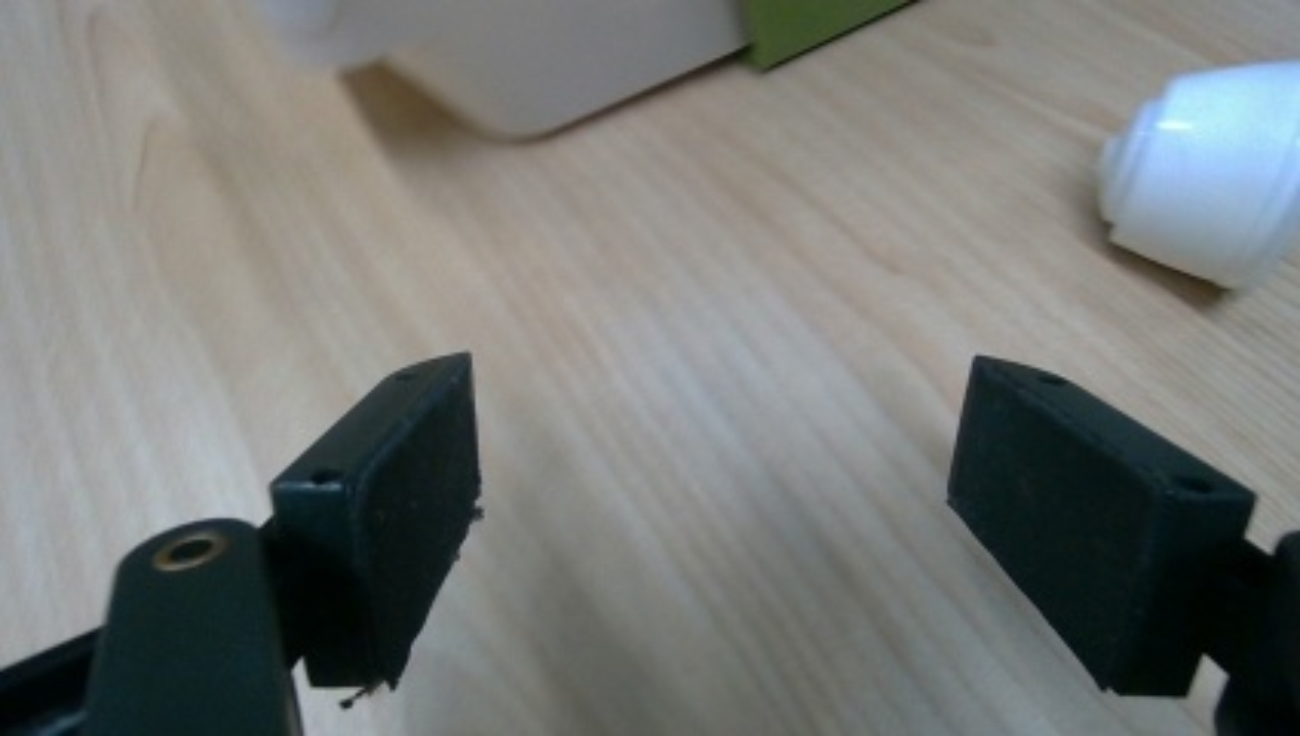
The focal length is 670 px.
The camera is 4.8 in above the table.
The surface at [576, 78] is 0.6 in above the table.
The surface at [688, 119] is 0.0 in above the table.
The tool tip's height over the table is 0.9 in.
